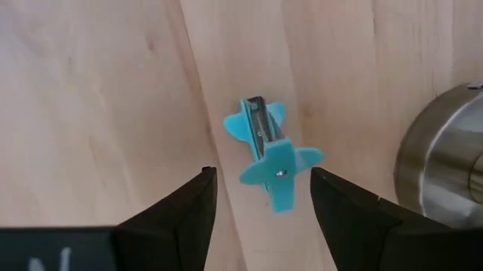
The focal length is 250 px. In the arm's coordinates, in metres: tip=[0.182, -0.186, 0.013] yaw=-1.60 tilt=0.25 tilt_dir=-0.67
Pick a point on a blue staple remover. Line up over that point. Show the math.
Blue staple remover: pixel (269, 153)
Where the gripper would land: (266, 180)
Gap right in the picture ≈ -0.003 m
Gap up in the picture ≈ 0.017 m
Picture right, in the arm's axes = (cos(yaw), sin(yaw)) = (cos(-1.60), sin(-1.60)) = (-0.029, -1.000)
Picture up, in the arm's axes = (-sin(yaw), cos(yaw)) = (1.000, -0.029)
Move = gap right × picture right + gap up × picture up = -0.003 × (-0.029, -1.000) + 0.017 × (1.000, -0.029) = (0.017, 0.003) m
Goal = tip + move = (0.182, -0.186) + (0.017, 0.003) = (0.199, -0.183) m
Length of the move = √(0.017² + 0.003²) = 0.017 m
Lined up before the move (within 0.02 m)? 0.017 < 0.02, so yes
